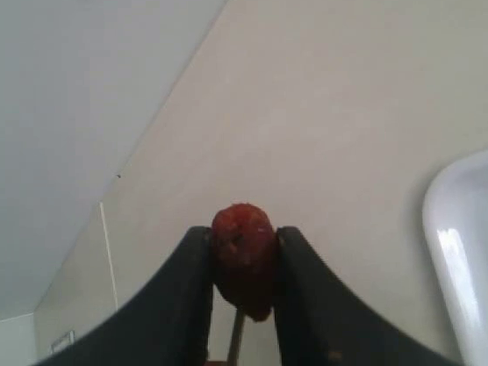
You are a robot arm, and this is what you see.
* **the reddish date at 242,255 z distance from camera:** 10.4 centimeters.
